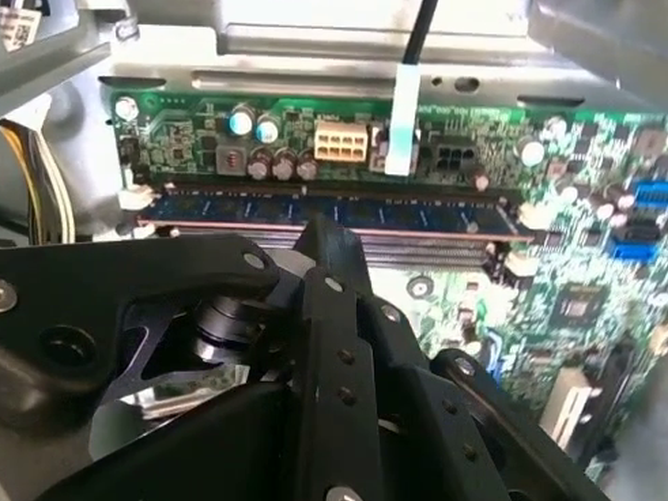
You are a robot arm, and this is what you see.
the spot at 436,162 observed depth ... 19.7 cm.
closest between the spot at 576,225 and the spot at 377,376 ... The spot at 377,376.
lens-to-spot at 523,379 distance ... 26.7 cm.
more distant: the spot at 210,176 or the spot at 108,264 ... The spot at 210,176.
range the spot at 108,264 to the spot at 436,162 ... 13.7 cm.
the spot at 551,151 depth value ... 20.8 cm.
